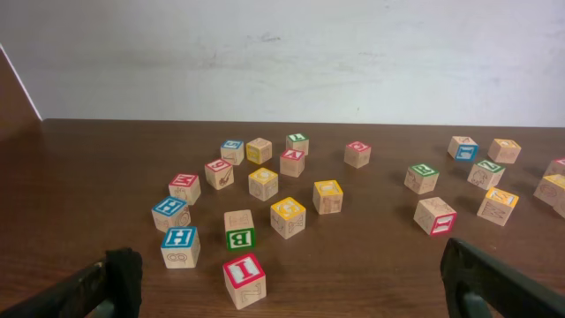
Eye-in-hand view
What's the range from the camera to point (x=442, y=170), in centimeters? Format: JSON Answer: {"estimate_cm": 46.4}
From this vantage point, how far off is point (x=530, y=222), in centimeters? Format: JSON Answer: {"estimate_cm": 35.9}
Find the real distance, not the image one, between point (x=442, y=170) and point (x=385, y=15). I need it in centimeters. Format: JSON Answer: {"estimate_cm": 29.4}
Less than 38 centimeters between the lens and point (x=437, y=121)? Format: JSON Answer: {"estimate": false}
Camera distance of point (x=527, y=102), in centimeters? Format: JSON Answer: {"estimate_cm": 58.8}
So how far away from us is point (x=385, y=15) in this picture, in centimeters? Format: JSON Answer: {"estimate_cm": 51.9}
